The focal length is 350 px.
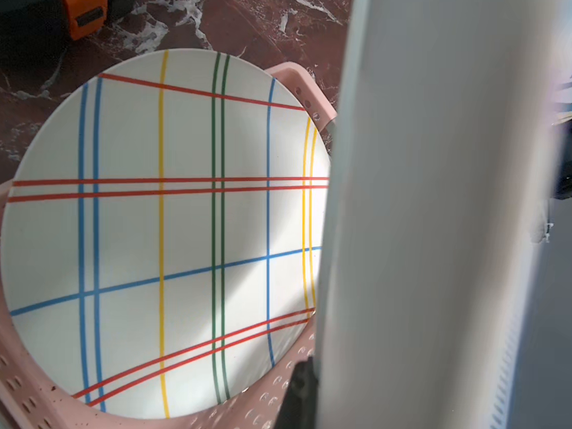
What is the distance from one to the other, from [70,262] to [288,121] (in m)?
0.189

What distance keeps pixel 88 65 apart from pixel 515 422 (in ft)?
1.944

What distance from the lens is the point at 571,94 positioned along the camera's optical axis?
65.1cm

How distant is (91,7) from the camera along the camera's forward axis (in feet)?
0.957

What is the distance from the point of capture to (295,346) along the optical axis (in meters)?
0.326

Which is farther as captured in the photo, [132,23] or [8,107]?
[132,23]

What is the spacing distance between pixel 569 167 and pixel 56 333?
55.0cm

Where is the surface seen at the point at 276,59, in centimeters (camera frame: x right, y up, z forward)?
(-1.0, 18.0, 41.5)

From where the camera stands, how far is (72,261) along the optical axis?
227mm

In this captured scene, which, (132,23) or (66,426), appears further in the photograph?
(132,23)

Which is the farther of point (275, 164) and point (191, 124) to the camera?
point (275, 164)

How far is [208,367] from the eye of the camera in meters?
0.289

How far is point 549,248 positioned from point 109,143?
2.103ft

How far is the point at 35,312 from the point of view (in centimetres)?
21.5

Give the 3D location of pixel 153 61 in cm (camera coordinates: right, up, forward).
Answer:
(-8.8, 9.7, 23.6)

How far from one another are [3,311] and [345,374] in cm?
27.5

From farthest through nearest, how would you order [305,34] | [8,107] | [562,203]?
[562,203] > [305,34] > [8,107]

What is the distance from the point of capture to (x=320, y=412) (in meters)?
0.077

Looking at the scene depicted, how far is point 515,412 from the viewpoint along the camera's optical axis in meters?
0.420

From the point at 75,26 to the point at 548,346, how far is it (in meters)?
0.663

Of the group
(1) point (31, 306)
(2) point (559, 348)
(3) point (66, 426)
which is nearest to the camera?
(1) point (31, 306)

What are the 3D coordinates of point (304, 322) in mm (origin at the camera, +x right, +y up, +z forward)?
(20, -94, 340)

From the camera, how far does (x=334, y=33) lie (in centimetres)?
46.9
